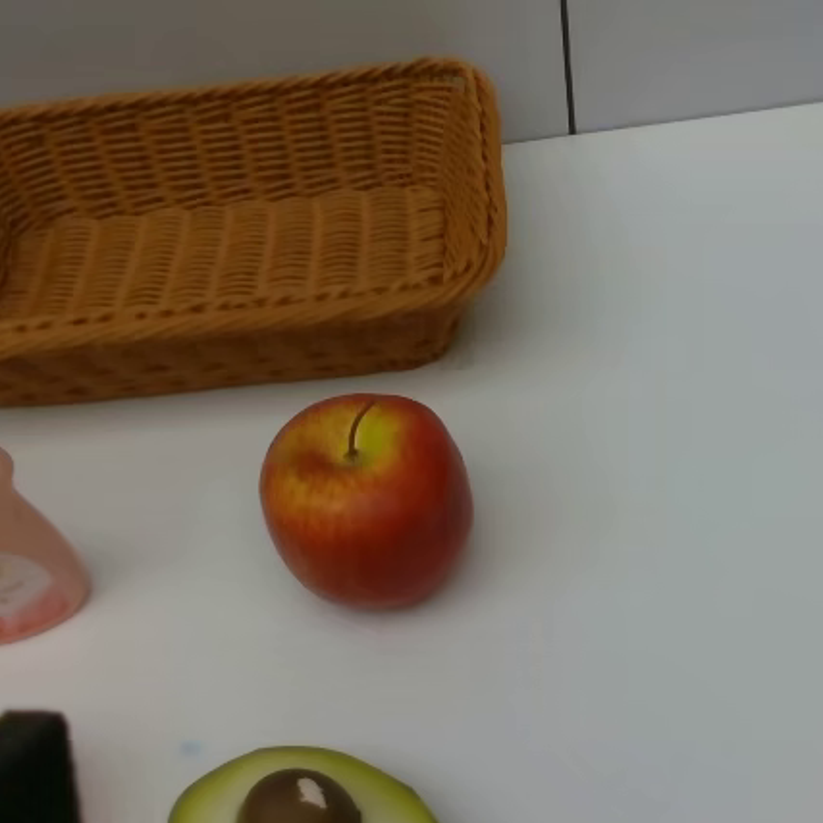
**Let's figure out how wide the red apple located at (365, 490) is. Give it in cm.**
7.7

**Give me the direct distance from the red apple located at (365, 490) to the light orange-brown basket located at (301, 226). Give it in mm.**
260

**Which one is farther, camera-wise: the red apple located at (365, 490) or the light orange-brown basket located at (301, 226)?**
light orange-brown basket

